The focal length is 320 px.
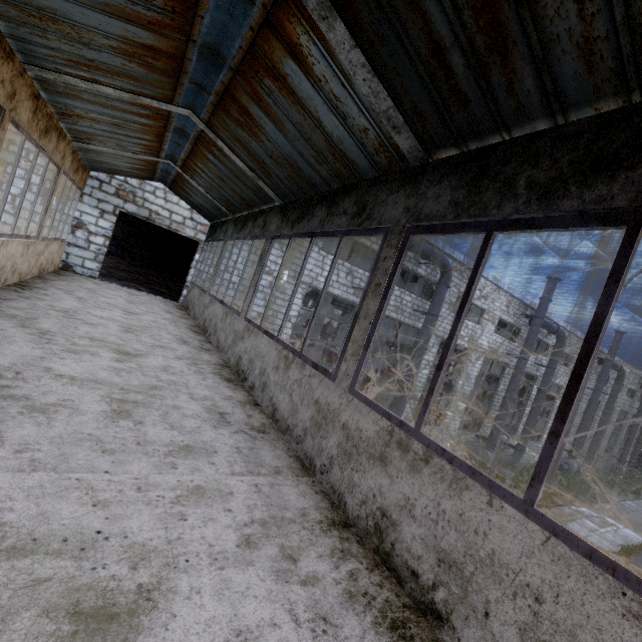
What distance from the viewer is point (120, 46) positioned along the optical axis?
322cm

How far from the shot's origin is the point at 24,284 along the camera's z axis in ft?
19.7

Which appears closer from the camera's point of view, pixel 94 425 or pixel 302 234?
pixel 94 425

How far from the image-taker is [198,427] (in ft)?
9.69

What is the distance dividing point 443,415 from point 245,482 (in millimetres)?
19627

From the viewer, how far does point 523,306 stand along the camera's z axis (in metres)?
21.2

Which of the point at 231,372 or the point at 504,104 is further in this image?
the point at 231,372

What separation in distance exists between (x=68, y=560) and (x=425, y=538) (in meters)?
1.79

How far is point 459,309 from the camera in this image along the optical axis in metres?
2.11

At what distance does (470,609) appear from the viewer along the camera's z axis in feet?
5.21

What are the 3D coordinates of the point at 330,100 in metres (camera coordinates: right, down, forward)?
(0.08, -1.94, 2.83)

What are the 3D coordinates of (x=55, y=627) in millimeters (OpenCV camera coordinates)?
(-956, 1104, 1156)

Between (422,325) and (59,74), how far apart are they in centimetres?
1470

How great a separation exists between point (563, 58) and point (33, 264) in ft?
28.8

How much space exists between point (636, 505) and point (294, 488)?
36.2 m

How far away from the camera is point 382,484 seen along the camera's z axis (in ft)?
7.29

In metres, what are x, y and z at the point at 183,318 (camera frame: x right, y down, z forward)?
(-3.58, -0.07, 8.34)

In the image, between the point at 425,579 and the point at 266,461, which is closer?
the point at 425,579

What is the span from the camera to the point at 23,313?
14.3ft

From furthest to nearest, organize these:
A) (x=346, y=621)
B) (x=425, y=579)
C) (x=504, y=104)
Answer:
(x=504, y=104) > (x=425, y=579) > (x=346, y=621)

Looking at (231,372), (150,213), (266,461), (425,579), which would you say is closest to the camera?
(425,579)

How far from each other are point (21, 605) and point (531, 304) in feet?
82.3

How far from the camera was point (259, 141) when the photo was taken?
165 inches
